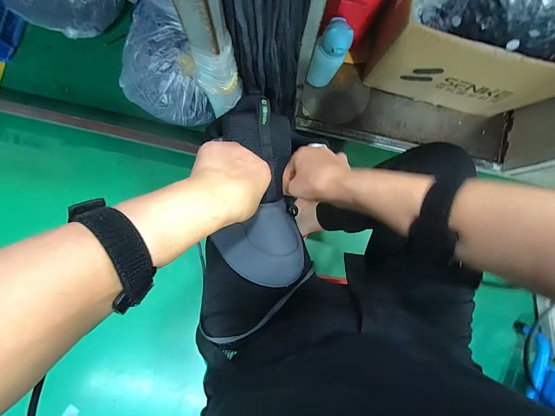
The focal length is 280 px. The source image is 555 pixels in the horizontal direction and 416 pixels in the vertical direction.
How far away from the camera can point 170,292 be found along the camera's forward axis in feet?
2.850

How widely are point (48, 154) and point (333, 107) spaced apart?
2.871 feet

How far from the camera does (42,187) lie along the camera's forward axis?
0.847 meters

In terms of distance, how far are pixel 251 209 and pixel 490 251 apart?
0.617 ft

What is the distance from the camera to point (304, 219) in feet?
2.380

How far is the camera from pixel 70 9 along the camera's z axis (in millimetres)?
745

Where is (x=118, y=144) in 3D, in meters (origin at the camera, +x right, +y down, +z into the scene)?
(-0.486, -0.195, 0.852)

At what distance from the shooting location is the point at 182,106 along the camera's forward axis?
781 mm

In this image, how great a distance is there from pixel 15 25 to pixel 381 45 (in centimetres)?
107.4

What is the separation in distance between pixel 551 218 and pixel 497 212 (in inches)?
1.07

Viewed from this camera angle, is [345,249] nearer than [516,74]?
No

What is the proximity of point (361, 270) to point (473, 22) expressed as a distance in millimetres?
537

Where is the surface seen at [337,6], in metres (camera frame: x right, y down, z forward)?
(0.129, -0.435, 0.603)

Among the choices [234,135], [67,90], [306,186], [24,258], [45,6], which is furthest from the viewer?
[67,90]

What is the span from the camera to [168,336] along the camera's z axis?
2.778ft

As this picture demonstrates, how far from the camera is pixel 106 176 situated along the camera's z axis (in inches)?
33.54

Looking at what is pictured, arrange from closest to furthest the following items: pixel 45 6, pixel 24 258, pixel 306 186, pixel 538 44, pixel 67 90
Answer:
1. pixel 24 258
2. pixel 306 186
3. pixel 538 44
4. pixel 45 6
5. pixel 67 90

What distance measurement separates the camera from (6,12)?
81.7 cm

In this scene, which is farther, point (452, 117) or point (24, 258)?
point (452, 117)

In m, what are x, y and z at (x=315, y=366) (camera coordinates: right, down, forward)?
(0.039, 0.162, 0.286)

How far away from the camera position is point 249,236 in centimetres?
35.0

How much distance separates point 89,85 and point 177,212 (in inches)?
36.50

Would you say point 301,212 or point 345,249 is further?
point 345,249
